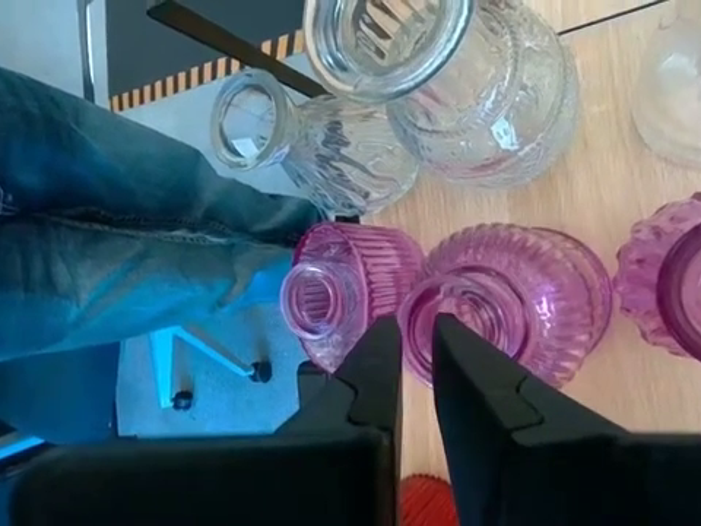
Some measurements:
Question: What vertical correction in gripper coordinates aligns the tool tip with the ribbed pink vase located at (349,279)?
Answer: down by 2.1 centimetres

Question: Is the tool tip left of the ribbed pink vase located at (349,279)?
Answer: no

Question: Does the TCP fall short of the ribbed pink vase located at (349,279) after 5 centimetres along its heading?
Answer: yes

